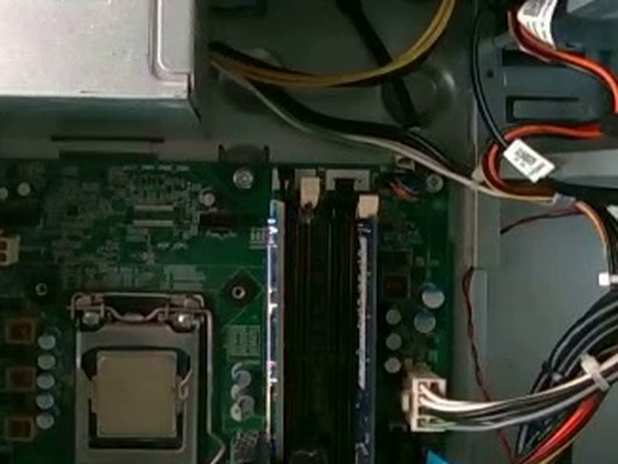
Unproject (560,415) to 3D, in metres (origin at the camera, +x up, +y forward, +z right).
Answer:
(-0.058, 0.254, 0.079)

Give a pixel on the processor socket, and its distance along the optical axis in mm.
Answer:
(139, 396), 281 mm

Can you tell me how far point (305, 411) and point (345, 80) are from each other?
12.2 centimetres

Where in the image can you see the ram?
(278,331)

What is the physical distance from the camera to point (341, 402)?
0.284 m

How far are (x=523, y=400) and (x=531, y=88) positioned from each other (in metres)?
0.122

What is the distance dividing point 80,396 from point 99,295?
38 mm

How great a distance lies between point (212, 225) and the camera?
28.4 centimetres

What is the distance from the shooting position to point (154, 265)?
0.935ft

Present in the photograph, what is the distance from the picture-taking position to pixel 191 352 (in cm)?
28.4

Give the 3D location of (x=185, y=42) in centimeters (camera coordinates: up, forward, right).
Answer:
(3.7, 14.3, -2.4)

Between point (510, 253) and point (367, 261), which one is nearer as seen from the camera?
point (367, 261)

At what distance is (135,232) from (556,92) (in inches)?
6.80

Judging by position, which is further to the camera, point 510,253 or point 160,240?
point 510,253

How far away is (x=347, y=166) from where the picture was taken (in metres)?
0.291

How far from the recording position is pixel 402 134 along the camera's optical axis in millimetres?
289

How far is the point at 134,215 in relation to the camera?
0.929ft

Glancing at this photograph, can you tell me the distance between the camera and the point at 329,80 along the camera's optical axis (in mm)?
263

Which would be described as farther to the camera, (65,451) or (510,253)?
(510,253)
